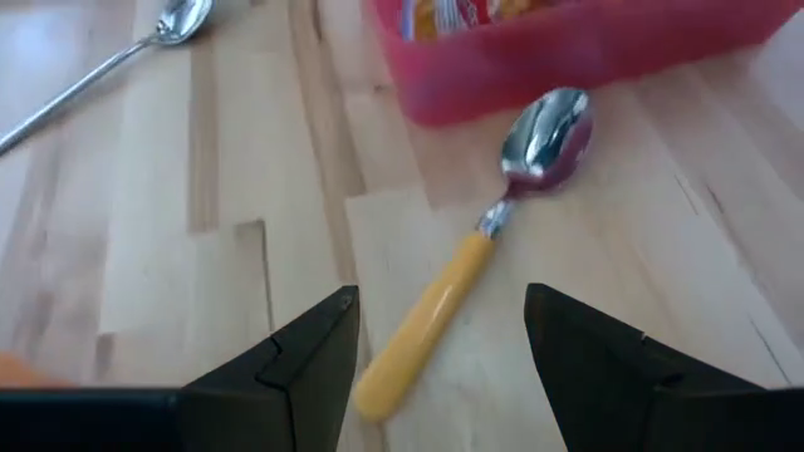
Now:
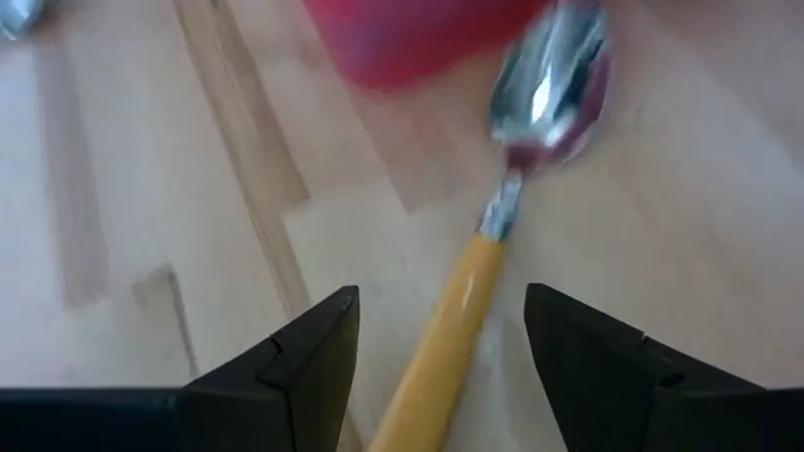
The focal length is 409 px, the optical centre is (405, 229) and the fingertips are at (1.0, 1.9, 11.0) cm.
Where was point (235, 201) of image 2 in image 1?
[314, 184]
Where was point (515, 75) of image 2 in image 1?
[521, 129]
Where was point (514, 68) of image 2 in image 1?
[522, 124]
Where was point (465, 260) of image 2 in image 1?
[464, 247]
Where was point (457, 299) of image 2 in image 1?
[455, 271]
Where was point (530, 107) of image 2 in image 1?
[526, 151]
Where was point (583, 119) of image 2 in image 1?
[562, 164]
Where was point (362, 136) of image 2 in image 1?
[409, 154]
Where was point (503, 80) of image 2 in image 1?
[512, 131]
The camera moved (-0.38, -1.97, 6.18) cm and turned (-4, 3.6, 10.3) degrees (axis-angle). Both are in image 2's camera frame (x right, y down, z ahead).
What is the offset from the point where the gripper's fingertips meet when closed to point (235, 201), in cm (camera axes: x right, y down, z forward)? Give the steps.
In image 1: (314, 184)
Lens distortion: small
Without the rotation = (314, 184) rotated by (4, -3.6, -10.3) degrees = (276, 174)
Parallax in x = 276 - 235 = 41 px
Pixels from centre = 276 - 405 = -129 px
Depth = (focal length · move right - pixels from centre · move ahead) / parallax = (409 · (-0.38) - (-129) · 6.18) / 41 = (-155.42 - (-797.22)) / 41 = 641.8 / 41 = 15.7 cm
Right of the camera = (x - centre x) · depth / focal length = (235 - 405) · 15.7 / 409 = -6.5 cm
Down from the camera = (y - centre y) · depth / focal length = (201 - 229) · 15.7 / 409 = -1.1 cm
Offset = (right, down, depth) - fingertips = (-6.5, -1.1, 15.7) - (1.0, 1.9, 11.0) = (-7.5, -3.0, 4.7) cm
Between the fingers? no
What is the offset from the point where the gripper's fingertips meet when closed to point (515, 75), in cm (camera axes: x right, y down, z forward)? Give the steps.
In image 1: (521, 129)
Lens distortion: small
Without the rotation = (521, 129) rotated by (4, -3.6, -10.3) degrees = (474, 83)
Parallax in x = 474 - 515 = -41 px
Pixels from centre = 474 - 405 = 69 px
Depth = (focal length · move right - pixels from centre · move ahead) / parallax = (409 · (-0.38) - 69 · 6.18) / (-41) = (-155.42 - 426.42) / (-41) = -581.84 / (-41) = 14.2 cm
Right of the camera = (x - centre x) · depth / focal length = (515 - 405) · 14.2 / 409 = 3.8 cm
Down from the camera = (y - centre y) · depth / focal length = (75 - 229) · 14.2 / 409 = -5.3 cm
Offset = (right, down, depth) - fingertips = (3.8, -5.3, 14.2) - (1.0, 1.9, 11.0) = (2.8, -7.2, 3.2) cm
Between the fingers? no
